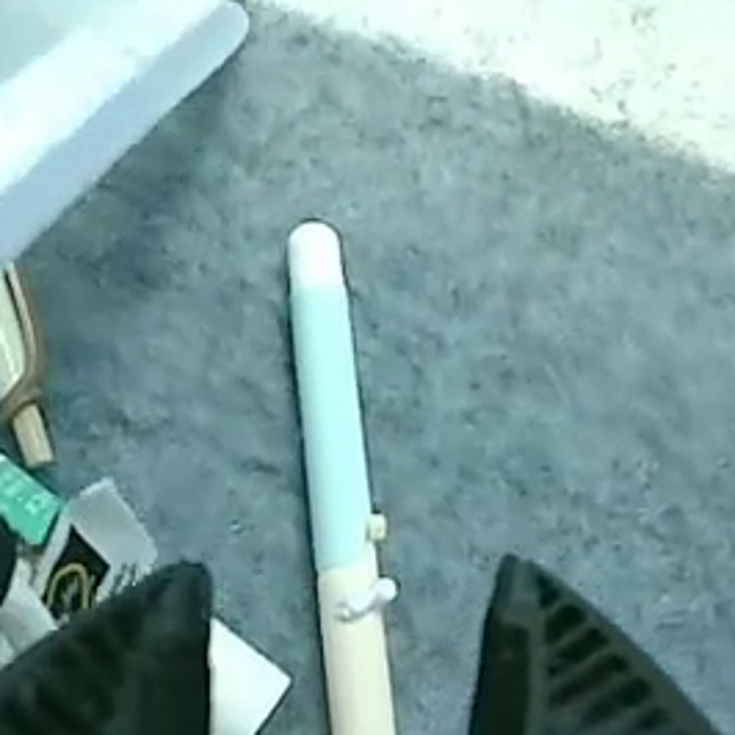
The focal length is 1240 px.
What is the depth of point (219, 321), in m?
0.26
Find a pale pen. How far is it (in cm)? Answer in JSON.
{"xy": [338, 501], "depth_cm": 24.3}
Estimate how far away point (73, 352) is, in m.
0.26
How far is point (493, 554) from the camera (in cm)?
25.2
